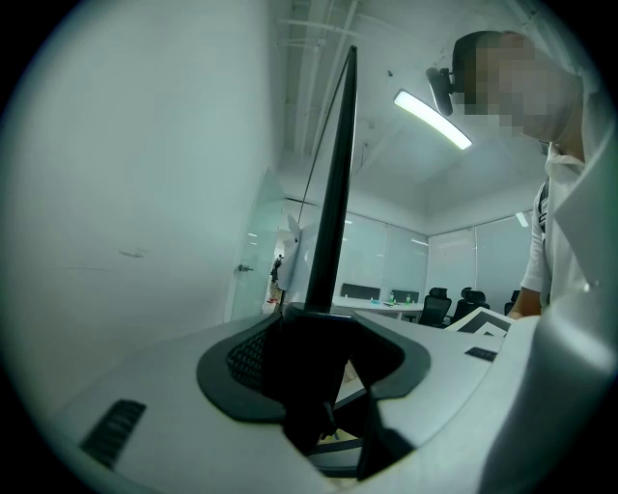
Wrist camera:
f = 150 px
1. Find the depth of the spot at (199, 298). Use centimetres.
94.8 cm
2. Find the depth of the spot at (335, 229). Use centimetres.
10.8 cm
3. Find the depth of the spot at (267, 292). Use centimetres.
244.3 cm
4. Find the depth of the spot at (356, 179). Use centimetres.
265.5 cm
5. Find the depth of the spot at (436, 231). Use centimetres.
241.5 cm
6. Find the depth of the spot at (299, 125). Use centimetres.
185.5 cm
